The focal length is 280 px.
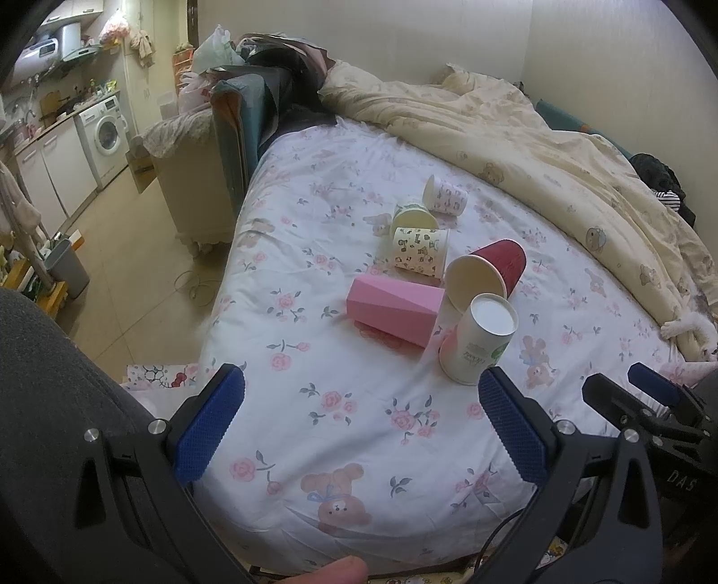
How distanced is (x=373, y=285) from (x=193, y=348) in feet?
2.573

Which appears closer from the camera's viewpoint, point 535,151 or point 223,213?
point 535,151

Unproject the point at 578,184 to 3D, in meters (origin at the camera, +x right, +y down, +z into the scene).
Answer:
(0.606, -0.290, 0.552)

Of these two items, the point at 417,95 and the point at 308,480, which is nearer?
the point at 308,480

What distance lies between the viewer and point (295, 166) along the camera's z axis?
21.03 inches

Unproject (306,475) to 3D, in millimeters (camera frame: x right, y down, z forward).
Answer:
(-44, 154, 188)

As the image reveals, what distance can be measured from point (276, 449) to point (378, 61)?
1757mm

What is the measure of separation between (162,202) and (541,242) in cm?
184.2

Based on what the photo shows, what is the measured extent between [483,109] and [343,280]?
115.2cm

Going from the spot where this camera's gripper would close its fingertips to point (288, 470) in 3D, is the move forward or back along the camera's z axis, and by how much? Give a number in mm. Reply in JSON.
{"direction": "forward", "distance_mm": 56}

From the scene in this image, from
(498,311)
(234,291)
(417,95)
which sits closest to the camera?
(498,311)

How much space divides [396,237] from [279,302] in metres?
0.168

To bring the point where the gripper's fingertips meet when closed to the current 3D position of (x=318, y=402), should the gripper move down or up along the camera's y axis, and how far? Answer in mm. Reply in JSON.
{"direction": "down", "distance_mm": 70}

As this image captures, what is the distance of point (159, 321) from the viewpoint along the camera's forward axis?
2.729 feet

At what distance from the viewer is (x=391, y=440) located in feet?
0.737

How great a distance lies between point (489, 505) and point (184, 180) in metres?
1.032

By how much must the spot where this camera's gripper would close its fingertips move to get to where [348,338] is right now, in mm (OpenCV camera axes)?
(-13, 19, 168)

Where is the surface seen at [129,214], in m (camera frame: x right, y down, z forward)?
(-1.484, -0.474, 1.260)

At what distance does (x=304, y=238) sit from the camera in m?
0.402

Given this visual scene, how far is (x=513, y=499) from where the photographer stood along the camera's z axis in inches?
7.05

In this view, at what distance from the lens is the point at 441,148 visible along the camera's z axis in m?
0.645

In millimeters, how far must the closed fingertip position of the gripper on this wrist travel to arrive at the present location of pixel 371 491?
143

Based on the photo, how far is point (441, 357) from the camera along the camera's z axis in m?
0.290

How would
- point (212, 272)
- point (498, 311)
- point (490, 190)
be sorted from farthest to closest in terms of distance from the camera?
point (212, 272)
point (490, 190)
point (498, 311)

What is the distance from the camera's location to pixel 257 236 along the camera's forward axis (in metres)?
0.381

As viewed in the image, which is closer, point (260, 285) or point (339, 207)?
point (260, 285)

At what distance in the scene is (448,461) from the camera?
206mm
